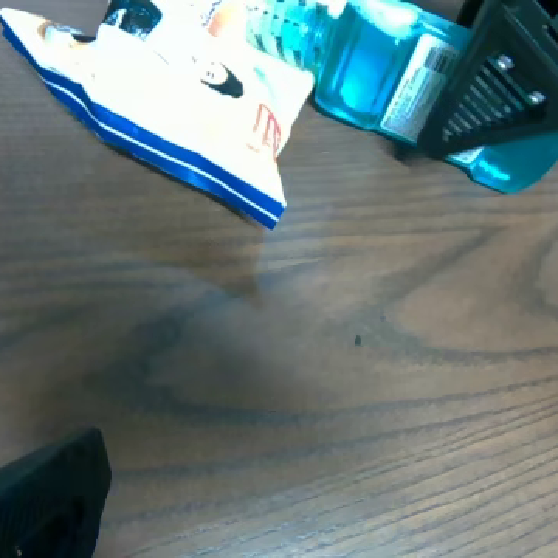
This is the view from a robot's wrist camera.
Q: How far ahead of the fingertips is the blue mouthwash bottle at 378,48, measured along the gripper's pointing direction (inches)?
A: Close to 8 inches.
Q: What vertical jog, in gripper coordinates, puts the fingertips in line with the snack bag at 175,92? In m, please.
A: The gripper should go 0.05 metres up.
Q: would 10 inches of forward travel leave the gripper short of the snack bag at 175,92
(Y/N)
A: N
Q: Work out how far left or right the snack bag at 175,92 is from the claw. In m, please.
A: That's 0.06 metres to the left.
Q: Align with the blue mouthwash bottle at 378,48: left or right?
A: From what I can see, right.
